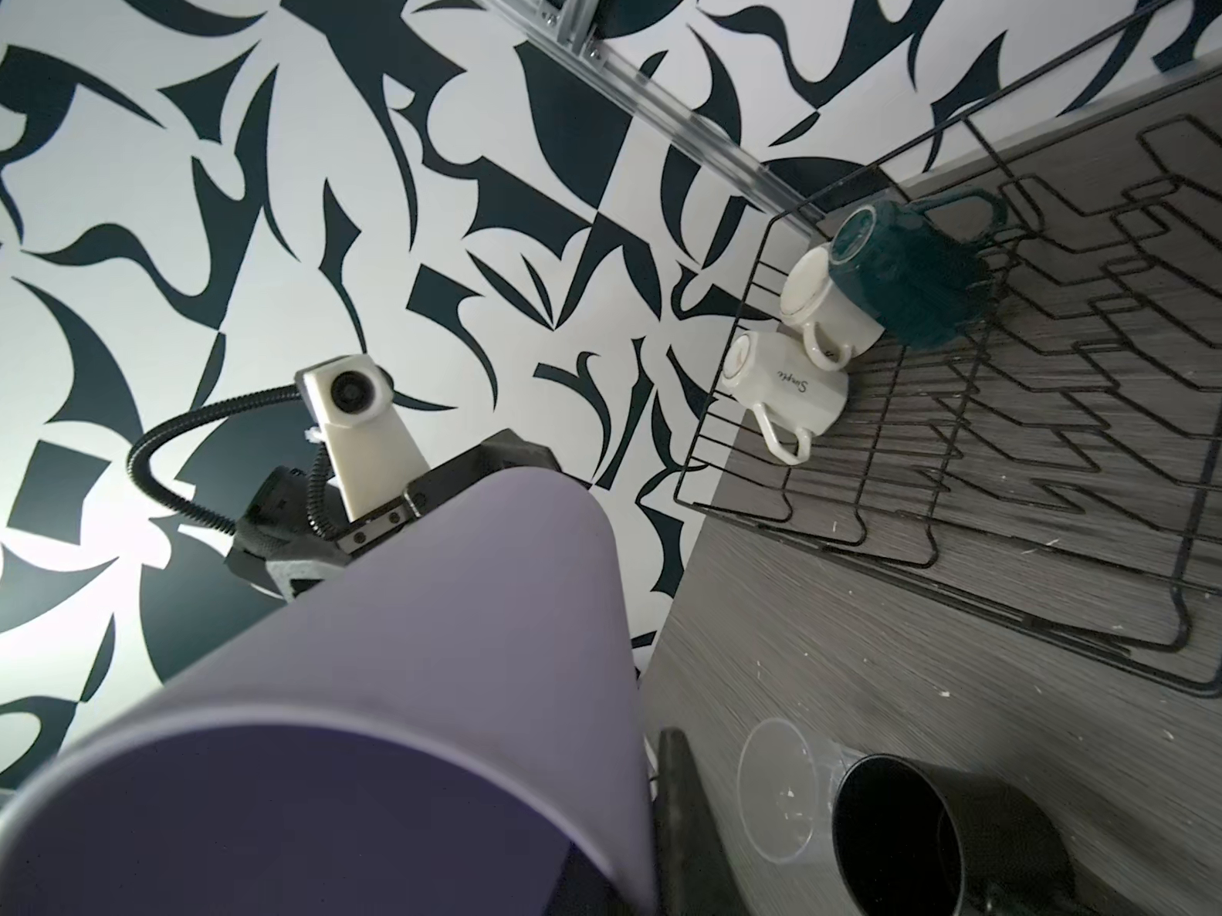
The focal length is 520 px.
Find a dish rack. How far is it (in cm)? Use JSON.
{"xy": [1051, 470], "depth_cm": 35.6}
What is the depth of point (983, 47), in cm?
45.0
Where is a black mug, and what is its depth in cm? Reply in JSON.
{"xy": [922, 833], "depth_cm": 33.1}
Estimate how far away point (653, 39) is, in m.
0.595
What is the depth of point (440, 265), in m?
0.633
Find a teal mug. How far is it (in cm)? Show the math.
Position in the image: (917, 277)
Edges: (835, 284), (986, 263)
Apparent size = sqrt((986 - 835)^2 + (284 - 263)^2) = 152 px
Actual size ≈ 11.5 cm
Depth = focal length * actual size / apparent size = 520 * 11.5 / 152 = 39.3 cm
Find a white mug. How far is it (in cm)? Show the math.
Position in the image: (793, 397)
Edges: (724, 358), (828, 428)
Apparent size = sqrt((828 - 724)^2 + (428 - 358)^2) = 125 px
Actual size ≈ 12.2 cm
Depth = focal length * actual size / apparent size = 520 * 12.2 / 125 = 50.8 cm
